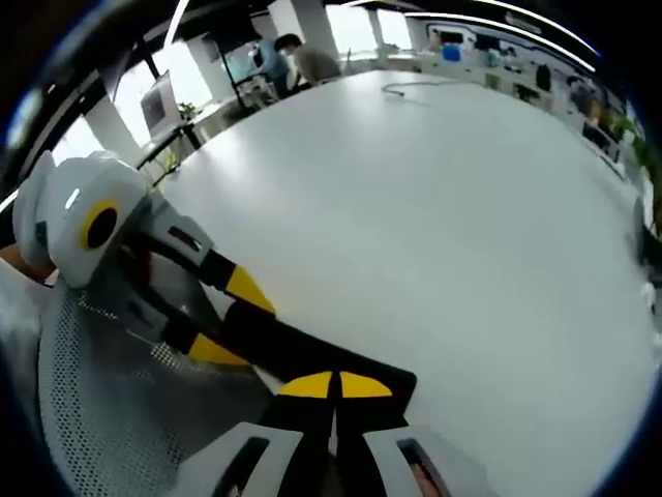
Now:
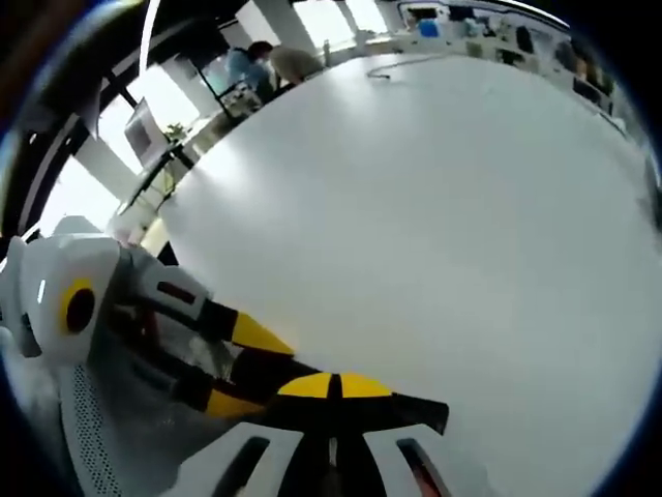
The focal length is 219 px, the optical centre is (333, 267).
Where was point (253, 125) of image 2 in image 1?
[264, 118]
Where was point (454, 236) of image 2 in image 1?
[435, 239]
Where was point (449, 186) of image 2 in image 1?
[437, 198]
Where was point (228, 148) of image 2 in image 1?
[236, 135]
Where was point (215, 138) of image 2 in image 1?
[224, 124]
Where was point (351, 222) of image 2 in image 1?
[344, 215]
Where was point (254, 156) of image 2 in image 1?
[262, 147]
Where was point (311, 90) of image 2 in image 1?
[325, 94]
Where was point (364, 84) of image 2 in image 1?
[377, 97]
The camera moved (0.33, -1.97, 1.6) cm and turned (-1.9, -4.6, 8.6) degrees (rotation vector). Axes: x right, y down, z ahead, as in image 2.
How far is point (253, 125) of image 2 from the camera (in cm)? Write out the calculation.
Match in image 1: (264, 118)
Lens distortion: too large to triangulate
Depth ≈ 51.7 cm
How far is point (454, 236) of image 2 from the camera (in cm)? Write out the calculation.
Match in image 1: (435, 239)
Lens distortion: too large to triangulate
Depth ≈ 15.0 cm
